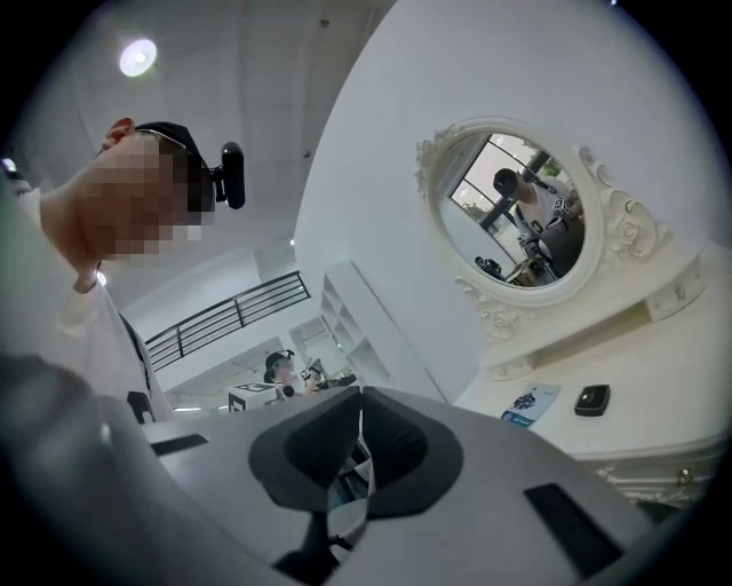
<question>Camera distance of pixel <379, 287>?</question>
<answer>Around 127.7 cm.</answer>
<question>What distance separates pixel <279, 230> from the camera?</question>
<answer>I'd estimate 411.2 cm.</answer>
<question>How far into the scene is pixel <462, 286>, counting from the camera?</question>
<answer>The camera is 63.7 cm from pixel <462, 286>.</answer>
<question>Tell me how far into the scene pixel <355, 175> sits, measured from the camera.</question>
<answer>It's about 94.8 cm away.</answer>
<question>Give the depth of pixel <477, 378> relative to the camera.</question>
<answer>I'd say 64.5 cm.</answer>
<question>Estimate the distance that separates pixel <355, 175> and pixel <462, 286>.</question>
<answer>My estimate is 90.9 cm.</answer>
<question>How far is pixel <227, 213> from where the picture was taken?</question>
<answer>That's 300.8 cm.</answer>
<question>Could you estimate how far pixel <511, 295> is from the camera?</question>
<answer>The depth is 47.7 cm.</answer>
